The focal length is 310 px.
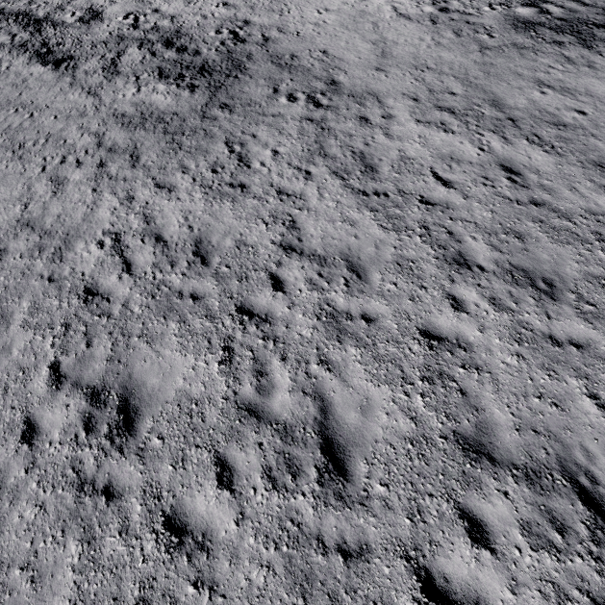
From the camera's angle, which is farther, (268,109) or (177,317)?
(268,109)

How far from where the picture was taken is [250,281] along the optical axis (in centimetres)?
761

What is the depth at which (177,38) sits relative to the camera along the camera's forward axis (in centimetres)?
1659

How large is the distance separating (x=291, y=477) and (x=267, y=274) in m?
4.45

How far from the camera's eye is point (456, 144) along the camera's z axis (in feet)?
32.2

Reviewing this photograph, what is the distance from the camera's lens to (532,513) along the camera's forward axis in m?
4.80

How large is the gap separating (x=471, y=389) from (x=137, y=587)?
645 centimetres

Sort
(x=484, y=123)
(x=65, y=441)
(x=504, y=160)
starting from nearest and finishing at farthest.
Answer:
(x=65, y=441) → (x=504, y=160) → (x=484, y=123)

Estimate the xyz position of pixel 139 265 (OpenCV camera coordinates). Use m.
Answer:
(-4.32, -0.97, 8.17)

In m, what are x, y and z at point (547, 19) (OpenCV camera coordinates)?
(11.33, -13.08, 14.19)

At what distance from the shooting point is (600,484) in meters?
4.92

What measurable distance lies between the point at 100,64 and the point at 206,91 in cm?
726

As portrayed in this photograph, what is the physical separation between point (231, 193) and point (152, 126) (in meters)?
5.64

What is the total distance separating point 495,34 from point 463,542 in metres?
19.2

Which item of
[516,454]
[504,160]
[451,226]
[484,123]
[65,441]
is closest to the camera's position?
[516,454]

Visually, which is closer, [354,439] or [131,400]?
[354,439]

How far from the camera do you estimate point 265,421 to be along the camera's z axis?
583cm

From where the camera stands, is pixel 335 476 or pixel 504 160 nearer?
pixel 335 476

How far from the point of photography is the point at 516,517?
478cm

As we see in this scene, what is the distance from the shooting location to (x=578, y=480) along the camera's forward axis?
4.97 meters

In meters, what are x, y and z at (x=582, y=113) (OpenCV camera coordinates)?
(9.25, -6.24, 10.16)

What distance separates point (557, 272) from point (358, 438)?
5.95 m

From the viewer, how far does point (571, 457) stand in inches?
203
